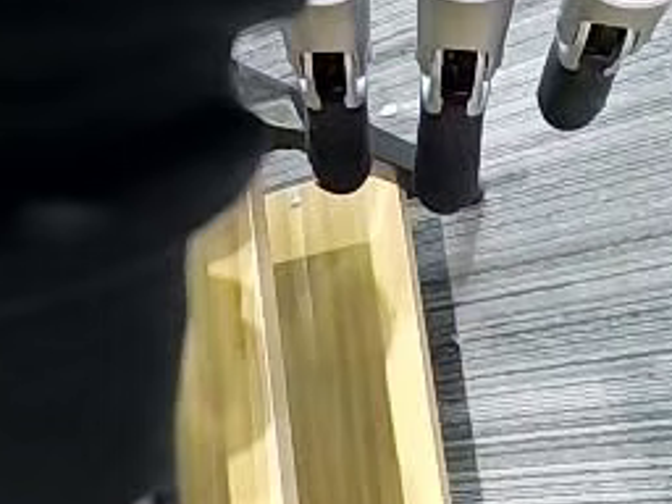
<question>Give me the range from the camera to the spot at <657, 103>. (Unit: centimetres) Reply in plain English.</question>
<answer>About 54.9 centimetres from the camera.</answer>
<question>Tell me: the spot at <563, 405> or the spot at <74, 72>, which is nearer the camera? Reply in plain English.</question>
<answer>That's the spot at <74, 72>.</answer>
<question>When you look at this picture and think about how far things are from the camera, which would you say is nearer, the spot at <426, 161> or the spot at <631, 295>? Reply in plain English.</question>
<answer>Looks like the spot at <426, 161>.</answer>
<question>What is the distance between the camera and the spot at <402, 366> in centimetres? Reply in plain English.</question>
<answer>Its depth is about 54.5 centimetres.</answer>
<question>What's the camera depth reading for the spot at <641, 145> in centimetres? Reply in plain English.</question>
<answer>That's 55.4 centimetres.</answer>
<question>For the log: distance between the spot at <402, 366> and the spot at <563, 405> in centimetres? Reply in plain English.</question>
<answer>Just about 13.0 centimetres.</answer>
